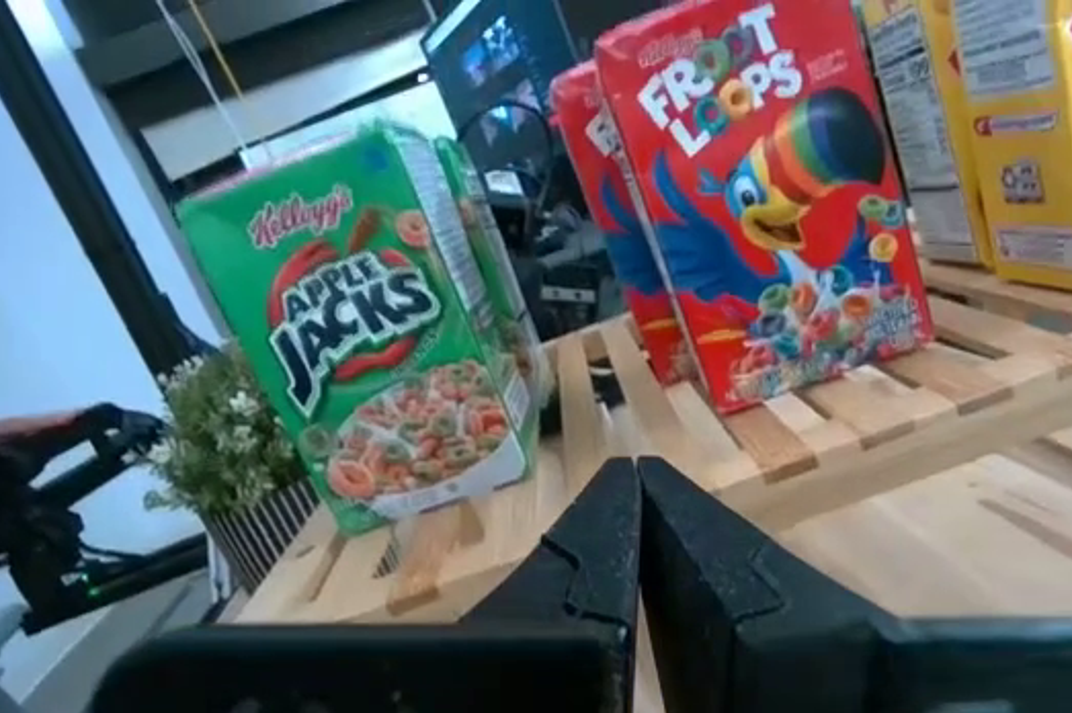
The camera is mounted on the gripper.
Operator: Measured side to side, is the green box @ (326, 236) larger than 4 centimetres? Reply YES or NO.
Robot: YES
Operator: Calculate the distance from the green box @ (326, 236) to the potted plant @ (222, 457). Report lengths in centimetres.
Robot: 37.3
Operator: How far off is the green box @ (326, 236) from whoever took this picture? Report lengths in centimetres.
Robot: 20.5
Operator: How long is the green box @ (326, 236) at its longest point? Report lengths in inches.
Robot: 4.8
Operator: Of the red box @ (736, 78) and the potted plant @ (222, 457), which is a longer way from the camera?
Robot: potted plant
